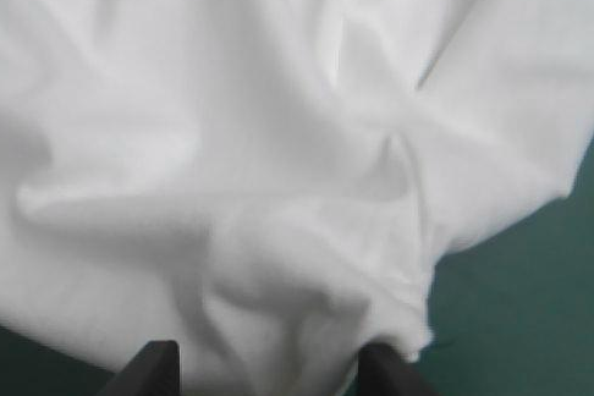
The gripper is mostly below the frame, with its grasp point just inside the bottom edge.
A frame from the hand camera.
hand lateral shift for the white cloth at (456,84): right by 5.6 cm
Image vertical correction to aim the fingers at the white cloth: up
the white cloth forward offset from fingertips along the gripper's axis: 7.9 cm
